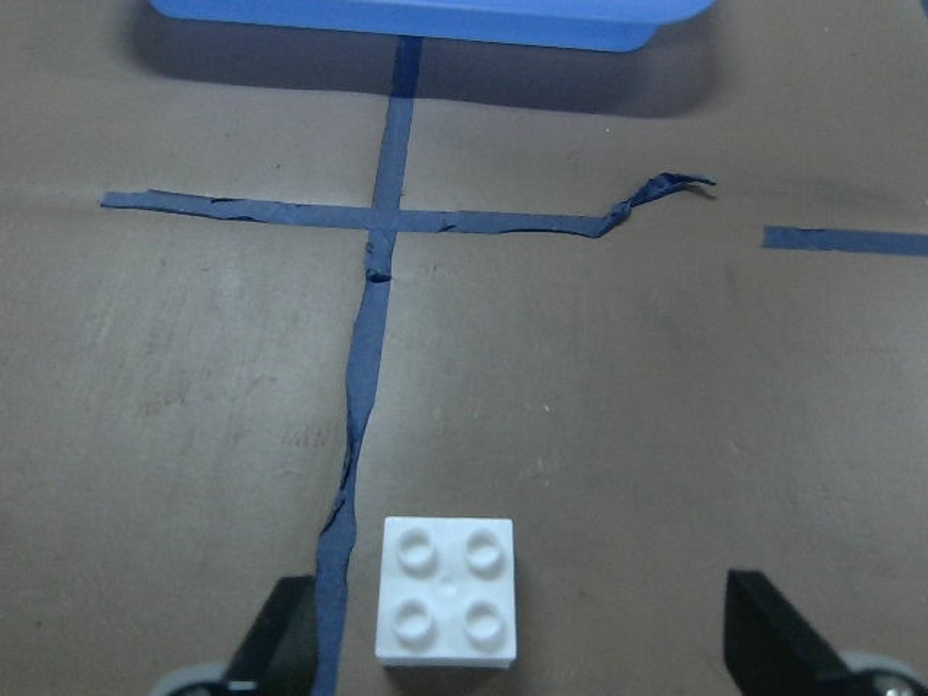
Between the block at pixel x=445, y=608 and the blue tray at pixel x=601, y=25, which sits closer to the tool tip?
the block
